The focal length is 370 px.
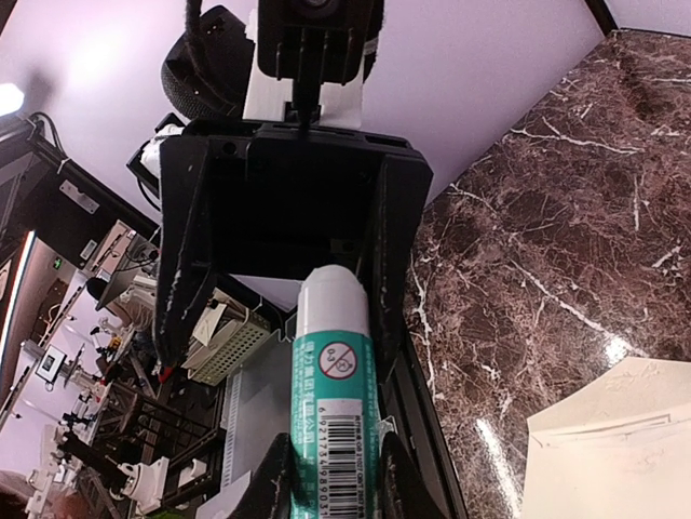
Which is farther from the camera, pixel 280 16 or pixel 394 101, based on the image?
pixel 394 101

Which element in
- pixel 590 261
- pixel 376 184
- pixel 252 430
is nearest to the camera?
pixel 376 184

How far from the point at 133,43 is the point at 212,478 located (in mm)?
866

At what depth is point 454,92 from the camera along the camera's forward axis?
0.617 metres

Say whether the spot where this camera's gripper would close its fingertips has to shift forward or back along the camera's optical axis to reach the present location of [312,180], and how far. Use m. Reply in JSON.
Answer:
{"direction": "forward", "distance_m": 0.050}

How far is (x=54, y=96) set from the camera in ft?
1.758

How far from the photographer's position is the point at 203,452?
2.470 feet

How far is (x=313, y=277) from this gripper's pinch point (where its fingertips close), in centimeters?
5.0

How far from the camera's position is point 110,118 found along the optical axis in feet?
1.911

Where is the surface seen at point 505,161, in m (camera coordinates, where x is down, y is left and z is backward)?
(-0.169, -0.293, -0.577)

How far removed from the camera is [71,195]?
0.723 m

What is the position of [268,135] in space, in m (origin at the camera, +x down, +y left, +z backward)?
(-0.047, 0.025, -0.133)

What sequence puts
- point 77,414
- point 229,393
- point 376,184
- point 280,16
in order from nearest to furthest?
1. point 280,16
2. point 376,184
3. point 229,393
4. point 77,414

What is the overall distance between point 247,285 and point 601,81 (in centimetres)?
82.7

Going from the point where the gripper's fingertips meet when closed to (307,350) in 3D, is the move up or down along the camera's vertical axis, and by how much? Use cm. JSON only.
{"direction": "up", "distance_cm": 2.8}

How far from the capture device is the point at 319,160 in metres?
0.139

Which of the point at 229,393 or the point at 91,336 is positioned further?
the point at 91,336

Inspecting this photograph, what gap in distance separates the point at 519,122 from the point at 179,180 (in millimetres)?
672

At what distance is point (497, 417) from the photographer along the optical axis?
343 mm

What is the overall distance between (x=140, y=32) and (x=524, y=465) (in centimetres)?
82.9

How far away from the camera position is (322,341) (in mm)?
95

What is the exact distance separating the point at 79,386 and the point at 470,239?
333.9 centimetres

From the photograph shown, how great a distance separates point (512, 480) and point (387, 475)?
0.313 metres

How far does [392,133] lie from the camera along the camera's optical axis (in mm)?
650

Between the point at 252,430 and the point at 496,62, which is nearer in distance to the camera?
the point at 496,62

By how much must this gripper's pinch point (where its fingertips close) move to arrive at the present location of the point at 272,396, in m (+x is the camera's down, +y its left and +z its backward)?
(0.220, 0.126, -0.608)

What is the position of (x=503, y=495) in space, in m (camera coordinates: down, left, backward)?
(0.226, -0.162, -0.282)
